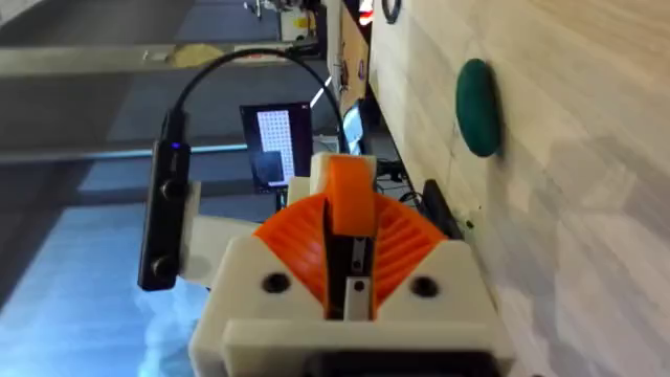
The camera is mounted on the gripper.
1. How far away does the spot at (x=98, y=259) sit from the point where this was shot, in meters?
About 2.73 meters from the camera.
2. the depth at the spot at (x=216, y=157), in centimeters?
Roughly 356 centimeters from the viewpoint.
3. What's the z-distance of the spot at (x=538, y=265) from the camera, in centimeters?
About 30 centimeters.
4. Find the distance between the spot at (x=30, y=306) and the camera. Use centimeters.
243 centimeters or so.
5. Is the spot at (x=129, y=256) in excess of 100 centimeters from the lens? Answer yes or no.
yes
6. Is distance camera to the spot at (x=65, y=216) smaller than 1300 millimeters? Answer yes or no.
no
